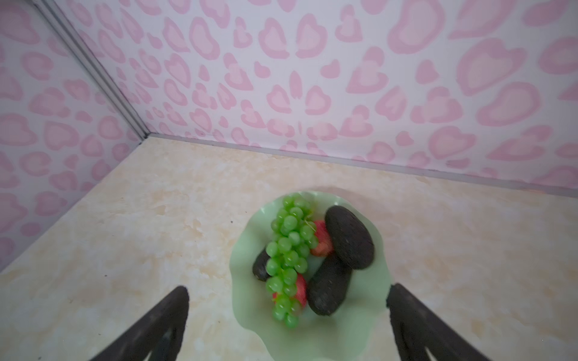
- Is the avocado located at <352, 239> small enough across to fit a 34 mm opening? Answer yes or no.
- No.
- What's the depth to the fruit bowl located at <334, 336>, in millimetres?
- I'd say 260 mm.
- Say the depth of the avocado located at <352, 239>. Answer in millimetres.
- Around 276 mm.
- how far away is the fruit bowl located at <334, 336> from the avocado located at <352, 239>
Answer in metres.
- About 0.117 m apart.
